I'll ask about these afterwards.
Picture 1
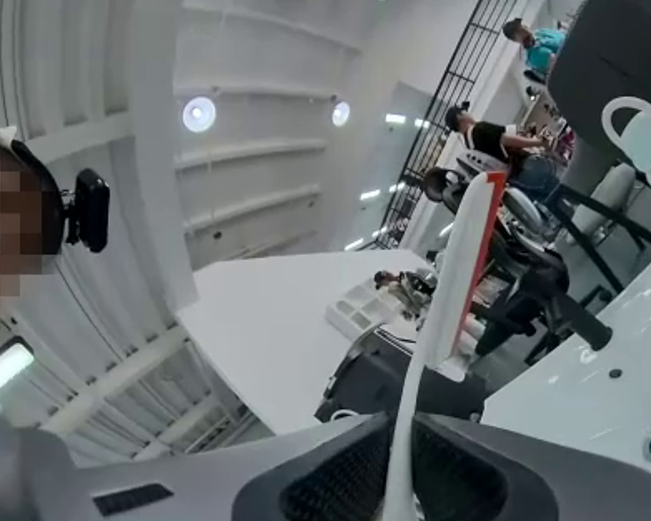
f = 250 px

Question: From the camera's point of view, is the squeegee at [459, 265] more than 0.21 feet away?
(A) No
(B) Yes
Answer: B

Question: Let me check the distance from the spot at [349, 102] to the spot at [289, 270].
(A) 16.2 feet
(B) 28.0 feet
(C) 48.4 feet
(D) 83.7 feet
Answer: A

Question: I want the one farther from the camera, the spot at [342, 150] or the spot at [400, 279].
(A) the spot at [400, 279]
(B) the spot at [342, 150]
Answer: B

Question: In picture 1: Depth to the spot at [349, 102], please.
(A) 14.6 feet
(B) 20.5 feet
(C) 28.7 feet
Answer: B

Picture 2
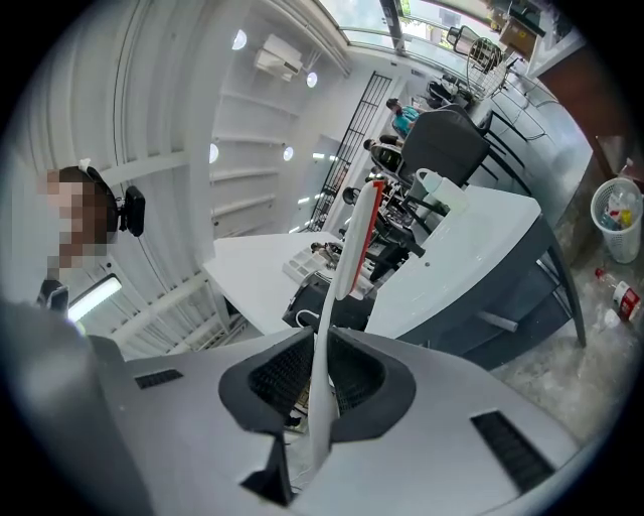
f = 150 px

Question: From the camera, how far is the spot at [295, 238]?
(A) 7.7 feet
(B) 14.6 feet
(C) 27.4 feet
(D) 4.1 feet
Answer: B

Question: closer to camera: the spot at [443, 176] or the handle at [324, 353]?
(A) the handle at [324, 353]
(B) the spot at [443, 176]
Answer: A

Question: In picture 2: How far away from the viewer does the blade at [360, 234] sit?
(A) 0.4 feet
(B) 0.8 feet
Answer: A

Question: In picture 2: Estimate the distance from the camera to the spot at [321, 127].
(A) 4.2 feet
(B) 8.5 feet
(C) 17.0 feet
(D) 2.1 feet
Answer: C

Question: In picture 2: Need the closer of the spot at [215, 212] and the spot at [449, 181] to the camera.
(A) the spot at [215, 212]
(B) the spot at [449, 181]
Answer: B

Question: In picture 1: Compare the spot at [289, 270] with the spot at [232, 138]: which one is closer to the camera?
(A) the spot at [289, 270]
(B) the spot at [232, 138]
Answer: A

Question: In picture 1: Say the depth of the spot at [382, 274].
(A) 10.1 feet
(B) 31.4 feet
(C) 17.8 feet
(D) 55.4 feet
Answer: A

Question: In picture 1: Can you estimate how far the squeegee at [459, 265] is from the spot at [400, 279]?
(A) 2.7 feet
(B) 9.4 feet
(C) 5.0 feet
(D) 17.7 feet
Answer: B

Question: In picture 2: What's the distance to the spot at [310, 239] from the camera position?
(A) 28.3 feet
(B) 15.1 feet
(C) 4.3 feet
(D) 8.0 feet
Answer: B

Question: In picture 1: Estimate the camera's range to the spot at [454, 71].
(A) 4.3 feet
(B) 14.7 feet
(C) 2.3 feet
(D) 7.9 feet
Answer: B

